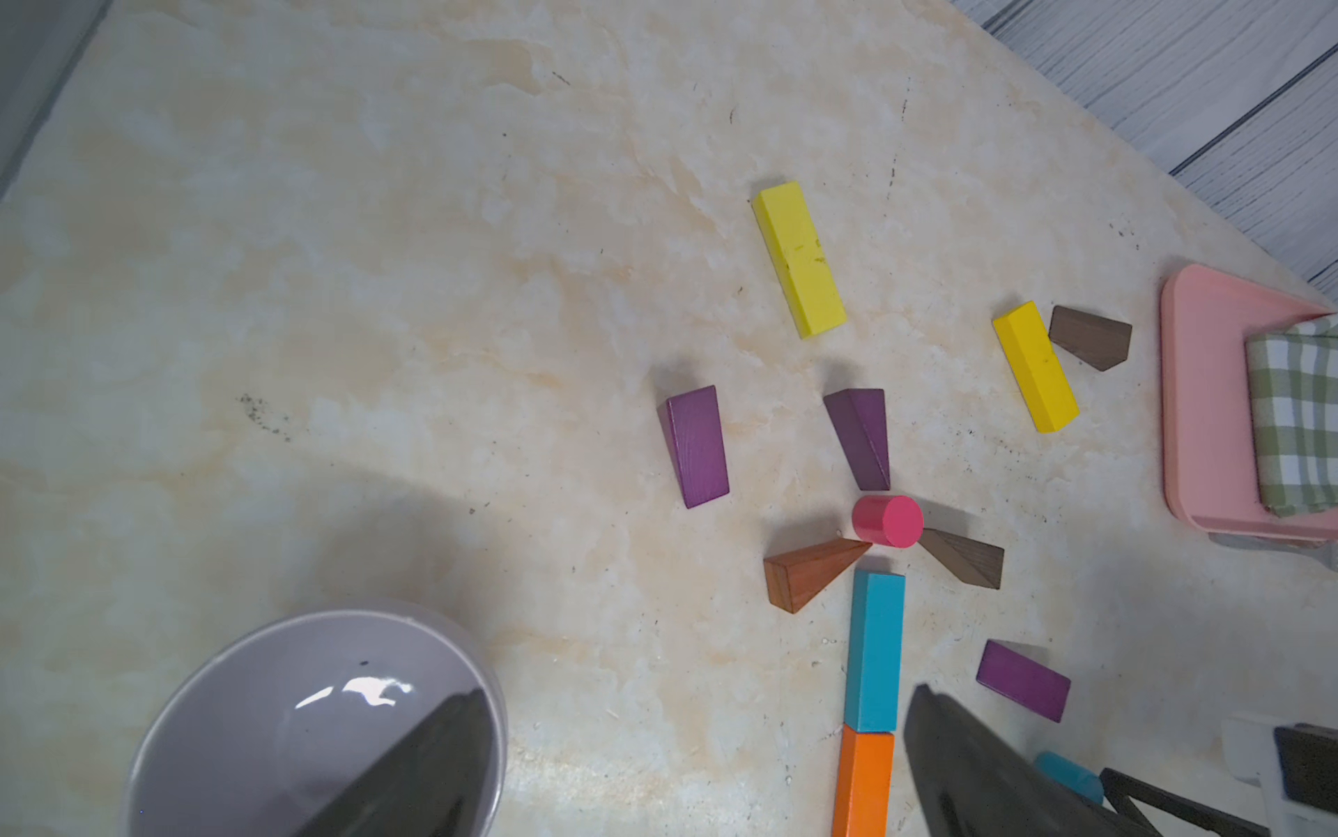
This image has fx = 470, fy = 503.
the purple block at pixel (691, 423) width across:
31 mm
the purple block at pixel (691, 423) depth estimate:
261 mm
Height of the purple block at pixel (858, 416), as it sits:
29 mm
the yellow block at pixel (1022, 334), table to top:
16 mm
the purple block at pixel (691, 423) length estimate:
60 mm
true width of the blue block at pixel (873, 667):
32 mm
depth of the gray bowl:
195 mm
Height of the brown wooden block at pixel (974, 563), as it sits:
29 mm
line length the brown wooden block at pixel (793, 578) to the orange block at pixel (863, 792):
136 mm
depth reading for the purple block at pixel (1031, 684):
321 mm
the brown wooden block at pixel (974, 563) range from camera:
299 mm
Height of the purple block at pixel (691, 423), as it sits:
22 mm
